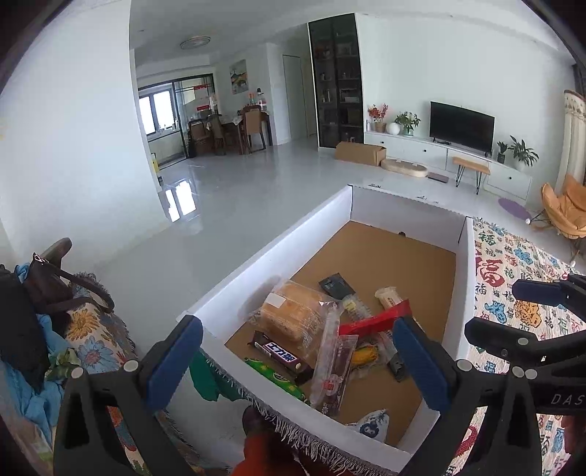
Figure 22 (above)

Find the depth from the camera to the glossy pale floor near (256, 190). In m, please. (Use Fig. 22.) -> 2.25 meters
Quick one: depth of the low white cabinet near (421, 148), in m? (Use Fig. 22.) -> 2.28 meters
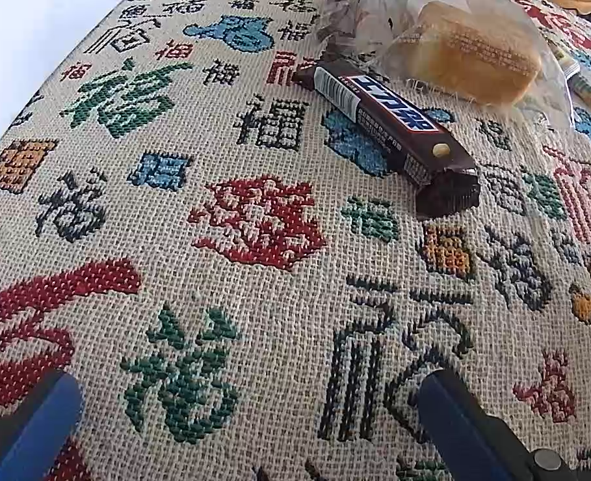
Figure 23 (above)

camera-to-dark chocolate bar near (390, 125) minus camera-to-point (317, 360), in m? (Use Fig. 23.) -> 0.04 meters
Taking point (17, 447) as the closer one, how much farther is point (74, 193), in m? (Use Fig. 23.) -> 0.08 meters
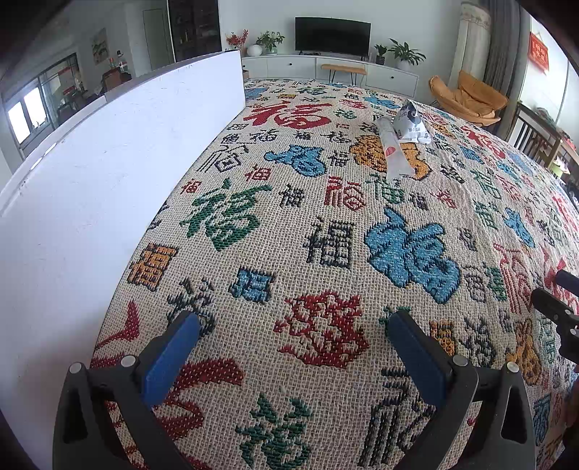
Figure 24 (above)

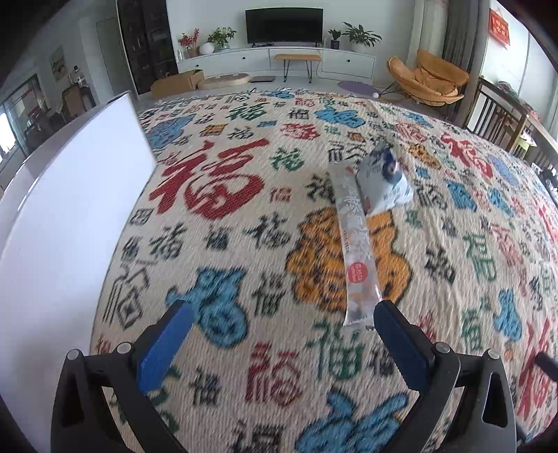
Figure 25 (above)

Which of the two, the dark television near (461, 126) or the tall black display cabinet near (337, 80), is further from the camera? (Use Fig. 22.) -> The tall black display cabinet
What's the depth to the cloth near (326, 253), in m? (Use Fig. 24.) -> 0.14 meters
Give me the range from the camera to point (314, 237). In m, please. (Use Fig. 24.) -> 0.14 meters
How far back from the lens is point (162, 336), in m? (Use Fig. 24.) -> 0.08 meters
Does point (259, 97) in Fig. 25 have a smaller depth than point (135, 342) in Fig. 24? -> No
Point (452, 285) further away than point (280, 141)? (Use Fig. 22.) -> No
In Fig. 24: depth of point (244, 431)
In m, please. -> 0.08 meters
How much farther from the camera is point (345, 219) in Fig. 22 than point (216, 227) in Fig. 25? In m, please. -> 0.39 meters
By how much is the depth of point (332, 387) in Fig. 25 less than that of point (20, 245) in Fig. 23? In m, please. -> 0.03 meters
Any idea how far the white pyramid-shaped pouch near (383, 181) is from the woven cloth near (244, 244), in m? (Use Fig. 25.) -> 0.11 meters
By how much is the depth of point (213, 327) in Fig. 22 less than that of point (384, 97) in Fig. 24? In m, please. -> 0.07 meters
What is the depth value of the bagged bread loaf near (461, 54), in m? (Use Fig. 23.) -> 0.18 meters
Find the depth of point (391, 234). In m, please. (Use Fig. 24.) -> 0.14 meters
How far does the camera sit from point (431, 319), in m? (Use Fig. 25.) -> 0.12 meters
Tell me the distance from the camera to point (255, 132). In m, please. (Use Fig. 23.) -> 0.17 meters
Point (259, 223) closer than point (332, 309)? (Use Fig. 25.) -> No
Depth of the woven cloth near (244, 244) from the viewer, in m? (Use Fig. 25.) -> 0.15 meters
